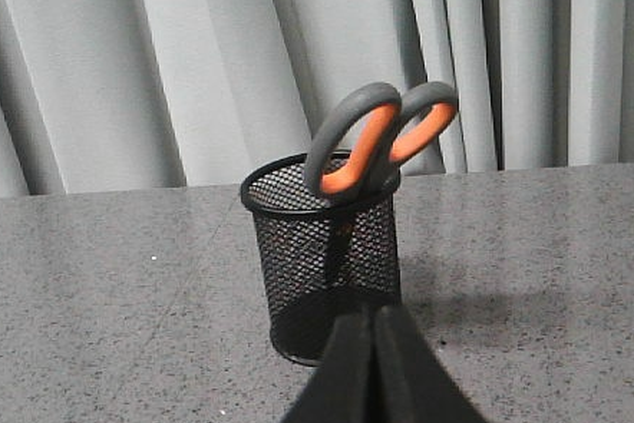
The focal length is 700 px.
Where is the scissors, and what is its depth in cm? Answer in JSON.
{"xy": [385, 148], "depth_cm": 32.6}
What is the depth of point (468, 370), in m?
0.370
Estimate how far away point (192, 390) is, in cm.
37.6
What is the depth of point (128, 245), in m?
0.550
